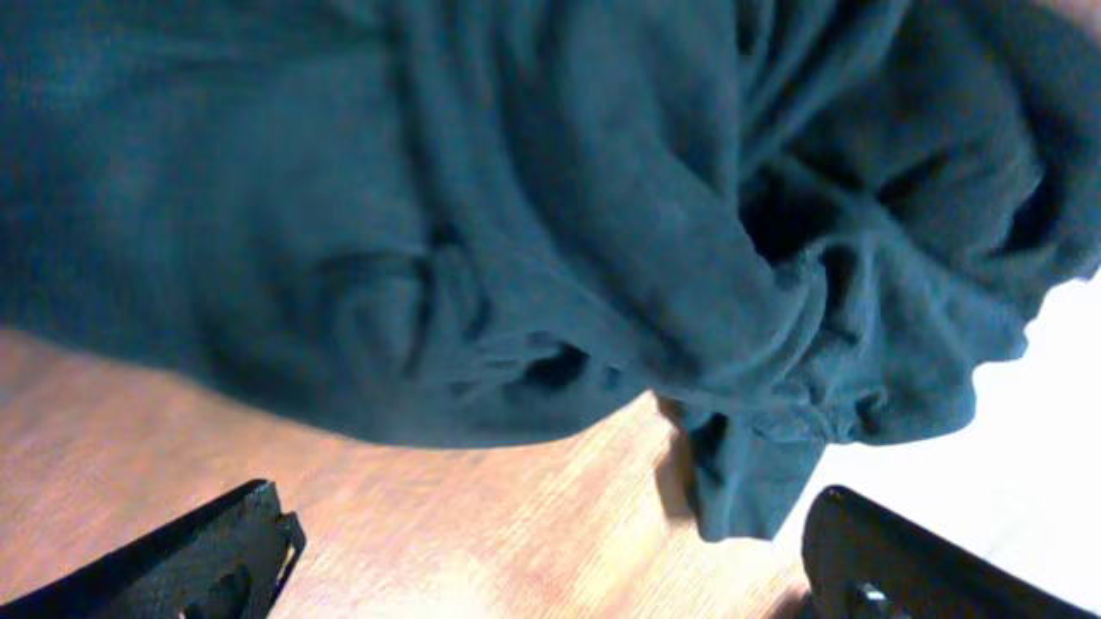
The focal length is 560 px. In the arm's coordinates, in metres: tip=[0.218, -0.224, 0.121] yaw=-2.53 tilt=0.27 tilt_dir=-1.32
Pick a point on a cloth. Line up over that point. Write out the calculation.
Cloth: at (444, 217)
Where the gripper would land: (515, 347)
Error right in the picture ≈ -0.026 m
Error up in the picture ≈ 0.047 m
Picture right, in the arm's axes = (cos(yaw), sin(yaw)) = (cos(-2.53), sin(-2.53)) = (-0.819, -0.574)
Picture up, in the arm's axes = (-sin(yaw), cos(yaw)) = (0.574, -0.819)
Move = error right * picture right + error up * picture up = -0.026 * (-0.819, -0.574) + 0.047 * (0.574, -0.819) = (0.048, -0.024) m
Goal = tip + move = (0.218, -0.224) + (0.048, -0.024) = (0.266, -0.248) m
Length of the move = sqrt(0.048^2 + (-0.024)^2) = 0.054 m
Lined up to begin with (within 0.02 m)? 0.054 >= 0.02, so no
